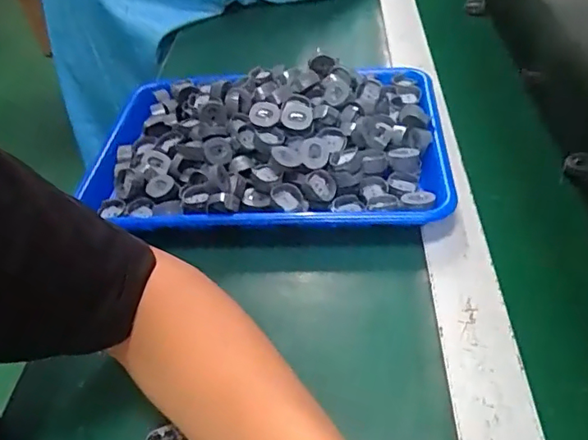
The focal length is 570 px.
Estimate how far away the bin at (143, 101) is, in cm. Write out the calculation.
Edges: (75, 195), (455, 188)
Physical span ≈ 36.7 cm
Span in pixels = √((455 - 75)² + (195 - 188)²) = 380 px
Distance from the camera = focal length × physical span / span in pixels = 570 × 36.7 / 380 = 55.0 cm
